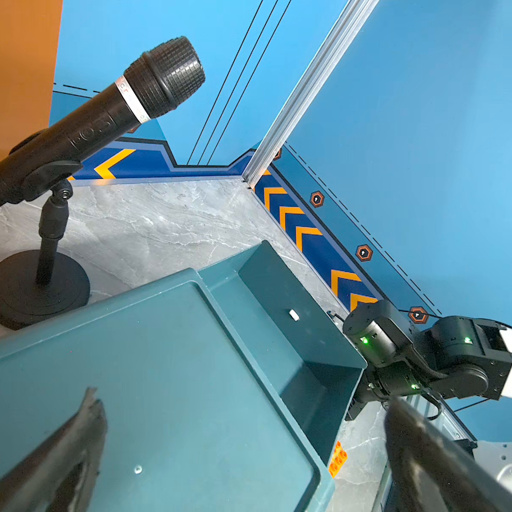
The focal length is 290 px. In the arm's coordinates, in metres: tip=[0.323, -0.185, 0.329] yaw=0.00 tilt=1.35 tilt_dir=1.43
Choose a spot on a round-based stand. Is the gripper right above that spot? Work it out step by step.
Round-based stand: at (19, 303)
Going straight down, the gripper lands at: (156, 478)
Error right in the image ≈ -0.148 m
Error up in the image ≈ 0.185 m
Image right, in the arm's axes = (cos(yaw), sin(yaw)) = (cos(0.00), sin(0.00)) = (1.000, 0.000)
Image up, in the arm's axes = (-sin(yaw), cos(yaw)) = (0.000, 1.000)
Move = error right * image right + error up * image up = -0.148 * (1.000, 0.000) + 0.185 * (0.000, 1.000) = (-0.148, 0.185) m
Target = tip + move = (0.323, -0.185) + (-0.148, 0.185) = (0.175, 0.000) m
Distance to move = sqrt((-0.148)^2 + 0.185^2) = 0.237 m
Lined up (within 0.02 m)? 0.237 >= 0.02, so no
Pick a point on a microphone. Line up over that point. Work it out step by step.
Microphone: at (164, 77)
Going straight down, the gripper lands at: (156, 478)
Error right in the image ≈ -0.080 m (measured parallel to the ground, though from here the point appears right of the landing spot)
Error up in the image ≈ 0.223 m
Image right, in the arm's axes = (cos(yaw), sin(yaw)) = (cos(0.00), sin(0.00)) = (1.000, 0.000)
Image up, in the arm's axes = (-sin(yaw), cos(yaw)) = (0.000, 1.000)
Move = error right * image right + error up * image up = -0.080 * (1.000, 0.000) + 0.223 * (0.000, 1.000) = (-0.080, 0.223) m
Target = tip + move = (0.323, -0.185) + (-0.080, 0.223) = (0.243, 0.038) m
Distance to move = sqrt((-0.080)^2 + 0.223^2) = 0.237 m
Already lined up (within 0.02 m)? 0.237 >= 0.02, so no
